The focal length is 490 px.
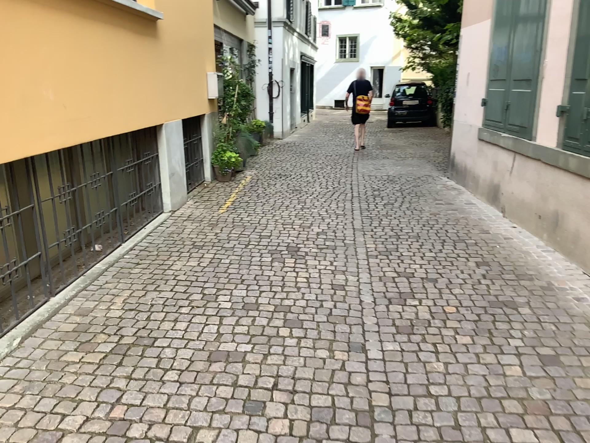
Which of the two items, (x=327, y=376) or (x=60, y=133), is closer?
(x=327, y=376)

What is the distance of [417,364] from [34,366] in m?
2.02

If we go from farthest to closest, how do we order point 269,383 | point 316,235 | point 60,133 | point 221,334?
point 316,235 → point 60,133 → point 221,334 → point 269,383

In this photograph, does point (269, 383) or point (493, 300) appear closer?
point (269, 383)

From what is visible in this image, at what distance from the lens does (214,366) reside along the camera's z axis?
8.52ft

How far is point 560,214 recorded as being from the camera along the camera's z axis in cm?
418

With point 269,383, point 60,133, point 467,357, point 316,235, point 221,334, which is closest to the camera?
point 269,383

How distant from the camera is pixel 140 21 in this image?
4.50 metres

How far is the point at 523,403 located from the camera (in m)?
2.31

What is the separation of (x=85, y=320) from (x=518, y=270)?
3207mm

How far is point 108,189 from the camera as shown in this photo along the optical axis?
4.11m

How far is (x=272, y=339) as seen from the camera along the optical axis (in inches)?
114

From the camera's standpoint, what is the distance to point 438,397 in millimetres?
2371

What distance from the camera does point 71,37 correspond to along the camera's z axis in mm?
3285

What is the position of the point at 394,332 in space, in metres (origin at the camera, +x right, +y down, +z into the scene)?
(0.63, 0.67, 2.98)

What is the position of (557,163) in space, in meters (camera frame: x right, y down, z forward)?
(2.32, -0.50, 4.25)

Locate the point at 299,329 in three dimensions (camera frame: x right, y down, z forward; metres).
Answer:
(0.06, 0.66, 3.00)

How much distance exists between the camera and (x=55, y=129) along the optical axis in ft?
10.2

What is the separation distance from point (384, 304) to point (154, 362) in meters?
1.57

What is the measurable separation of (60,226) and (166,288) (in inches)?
34.1

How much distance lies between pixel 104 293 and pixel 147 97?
2173 mm

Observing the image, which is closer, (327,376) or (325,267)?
(327,376)

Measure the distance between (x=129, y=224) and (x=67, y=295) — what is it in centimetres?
128
